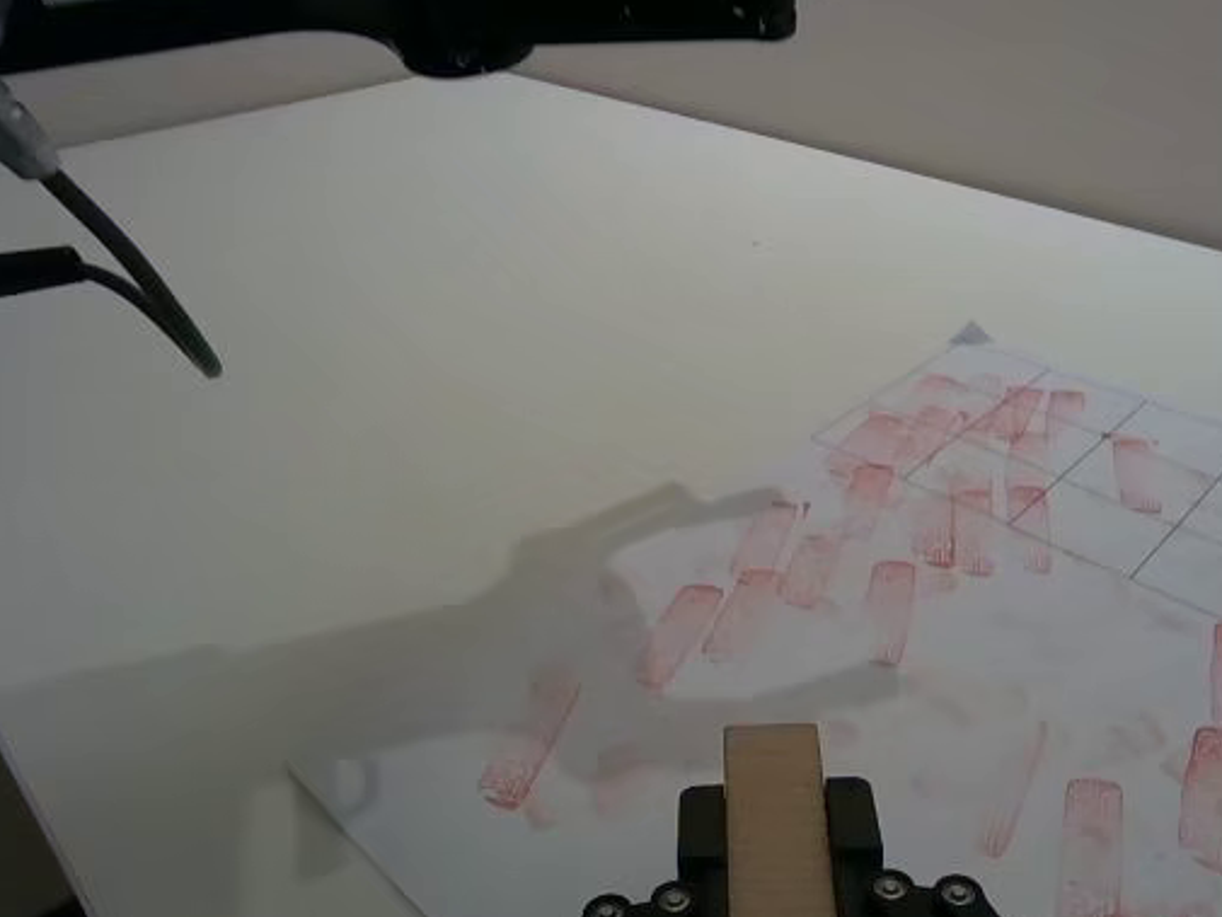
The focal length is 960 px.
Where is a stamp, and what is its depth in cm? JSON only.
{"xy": [777, 867], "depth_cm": 15.4}
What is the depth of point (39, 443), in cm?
34.1
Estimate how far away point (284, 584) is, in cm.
27.4
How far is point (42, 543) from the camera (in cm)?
29.3
